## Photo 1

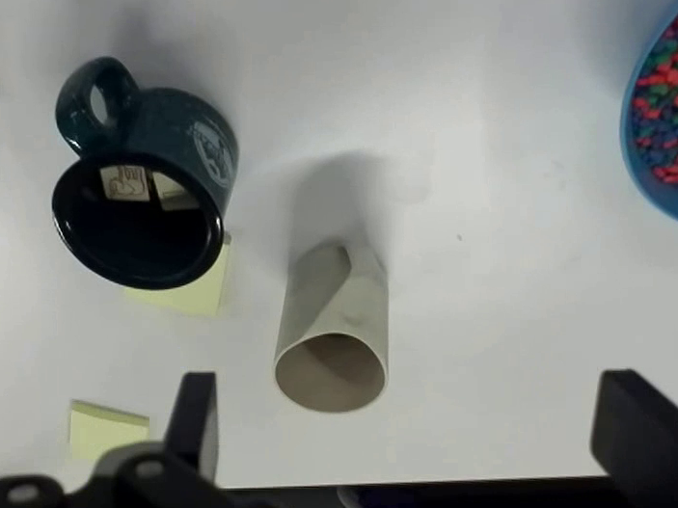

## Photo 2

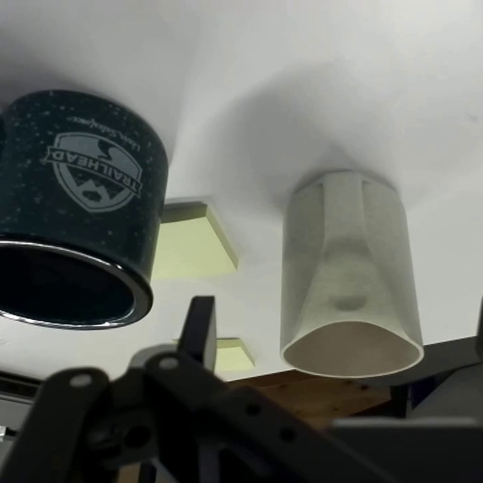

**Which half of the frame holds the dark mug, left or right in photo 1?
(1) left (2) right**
1

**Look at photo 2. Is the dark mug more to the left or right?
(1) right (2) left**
2

